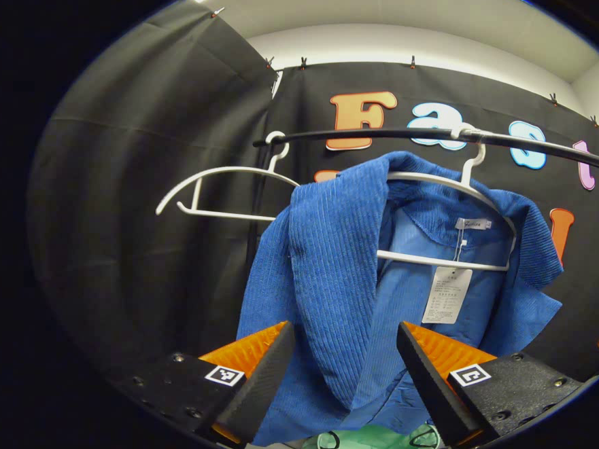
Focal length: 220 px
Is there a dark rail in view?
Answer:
Yep.
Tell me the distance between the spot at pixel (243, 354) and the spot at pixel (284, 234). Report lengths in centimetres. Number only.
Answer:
11.1
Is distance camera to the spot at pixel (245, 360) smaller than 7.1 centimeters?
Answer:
Nope.
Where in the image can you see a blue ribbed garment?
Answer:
(336, 284)
